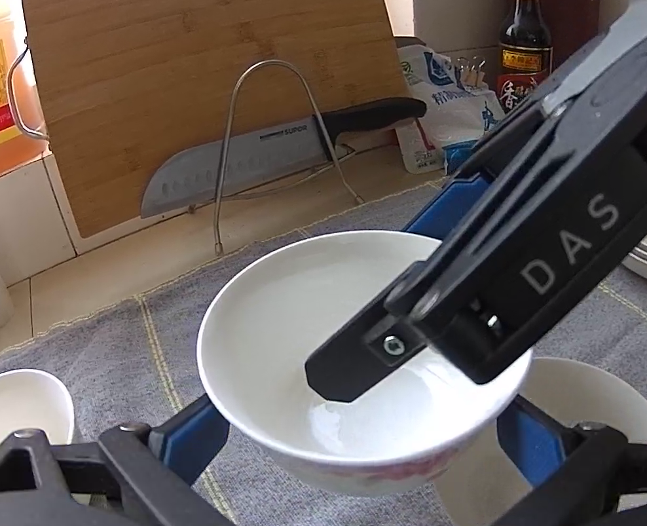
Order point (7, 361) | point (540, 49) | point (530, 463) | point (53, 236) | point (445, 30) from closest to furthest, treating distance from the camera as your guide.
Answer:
point (530, 463), point (7, 361), point (53, 236), point (540, 49), point (445, 30)

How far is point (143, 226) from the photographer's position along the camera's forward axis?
0.470m

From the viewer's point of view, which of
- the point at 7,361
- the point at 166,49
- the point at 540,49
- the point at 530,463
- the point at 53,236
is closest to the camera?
the point at 530,463

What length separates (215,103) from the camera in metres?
0.388

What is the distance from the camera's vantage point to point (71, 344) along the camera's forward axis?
0.324 metres

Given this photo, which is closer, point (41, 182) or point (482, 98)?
point (41, 182)

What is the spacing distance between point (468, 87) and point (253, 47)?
10.19 inches

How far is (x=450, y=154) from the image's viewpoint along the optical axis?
0.497 m

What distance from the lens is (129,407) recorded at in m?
0.274

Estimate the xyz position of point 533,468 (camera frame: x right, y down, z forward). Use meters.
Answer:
(0.050, 0.050, 0.104)

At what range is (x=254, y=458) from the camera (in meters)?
0.241

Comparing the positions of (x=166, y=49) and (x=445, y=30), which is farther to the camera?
(x=445, y=30)

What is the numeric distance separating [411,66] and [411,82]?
0.83 inches

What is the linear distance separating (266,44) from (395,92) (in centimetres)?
15.0

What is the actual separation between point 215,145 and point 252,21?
4.74 inches

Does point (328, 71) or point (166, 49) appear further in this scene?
point (328, 71)

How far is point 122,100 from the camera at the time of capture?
35.1 centimetres

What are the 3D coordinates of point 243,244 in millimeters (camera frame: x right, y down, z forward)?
(-69, -16, 418)

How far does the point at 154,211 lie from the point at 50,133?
4.29 inches

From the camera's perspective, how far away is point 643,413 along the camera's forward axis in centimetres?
19.5

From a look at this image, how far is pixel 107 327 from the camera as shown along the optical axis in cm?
33.7

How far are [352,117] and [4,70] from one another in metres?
0.329

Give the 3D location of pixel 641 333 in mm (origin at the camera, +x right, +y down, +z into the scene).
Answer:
(215, 47, 279)
